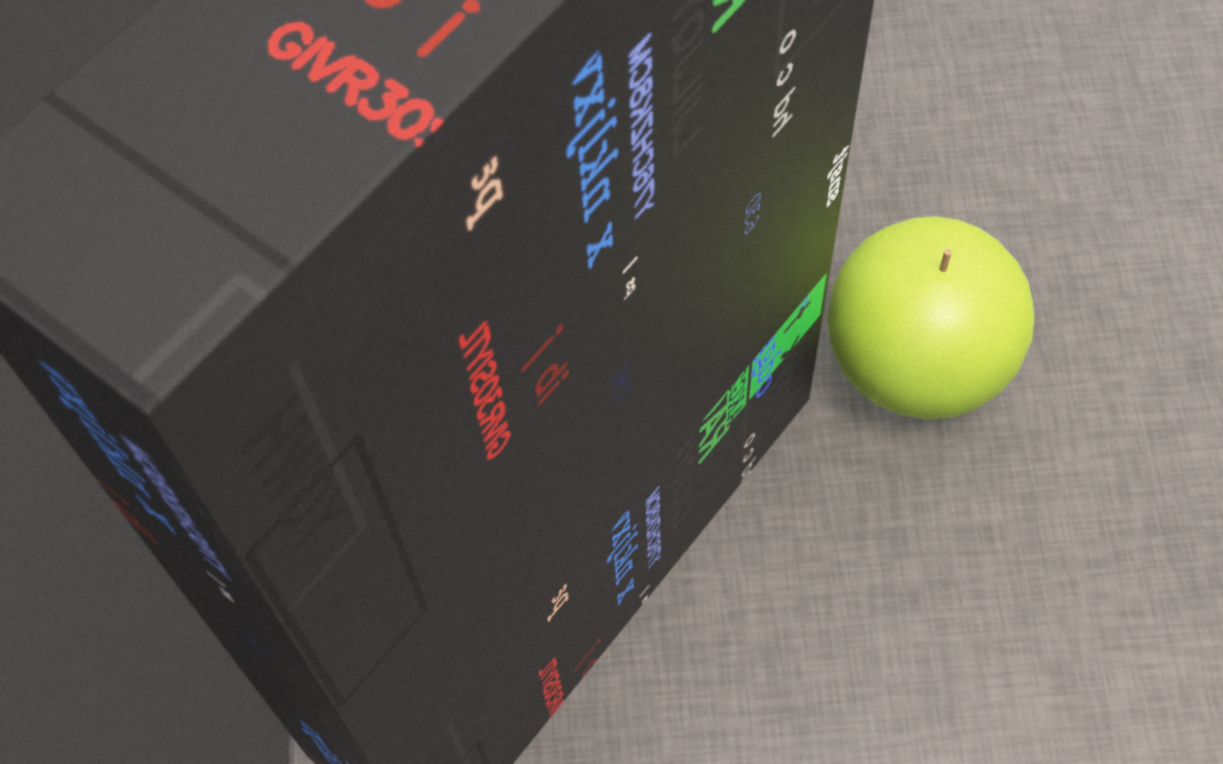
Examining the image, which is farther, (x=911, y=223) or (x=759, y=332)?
(x=911, y=223)

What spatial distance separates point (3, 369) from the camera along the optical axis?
1.374m

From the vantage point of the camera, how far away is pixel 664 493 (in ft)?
1.531

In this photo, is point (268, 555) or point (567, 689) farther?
point (567, 689)

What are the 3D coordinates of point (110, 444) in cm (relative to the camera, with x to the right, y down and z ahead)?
(-8.2, 1.0, 26.8)

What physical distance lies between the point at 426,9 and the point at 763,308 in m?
0.208

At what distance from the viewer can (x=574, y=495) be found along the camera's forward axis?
398 mm

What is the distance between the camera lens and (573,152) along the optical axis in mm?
287

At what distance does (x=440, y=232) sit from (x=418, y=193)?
0.014m

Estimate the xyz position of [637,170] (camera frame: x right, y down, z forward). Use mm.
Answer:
(5, -41, 316)

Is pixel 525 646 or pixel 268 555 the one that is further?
pixel 525 646

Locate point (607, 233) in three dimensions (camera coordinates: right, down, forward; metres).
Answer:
(-0.001, -0.029, 0.321)

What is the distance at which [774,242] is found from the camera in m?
0.417

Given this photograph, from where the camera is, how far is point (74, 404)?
26.0cm

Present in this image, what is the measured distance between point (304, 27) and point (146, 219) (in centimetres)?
4.0

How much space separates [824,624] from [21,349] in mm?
319

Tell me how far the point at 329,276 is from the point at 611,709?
0.962 feet

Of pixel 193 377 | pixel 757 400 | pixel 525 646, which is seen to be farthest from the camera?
pixel 757 400

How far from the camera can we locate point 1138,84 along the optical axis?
611 mm

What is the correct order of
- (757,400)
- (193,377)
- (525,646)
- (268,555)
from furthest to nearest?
1. (757,400)
2. (525,646)
3. (268,555)
4. (193,377)

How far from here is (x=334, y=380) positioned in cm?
26.1

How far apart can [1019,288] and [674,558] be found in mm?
139

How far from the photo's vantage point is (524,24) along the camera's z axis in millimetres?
250
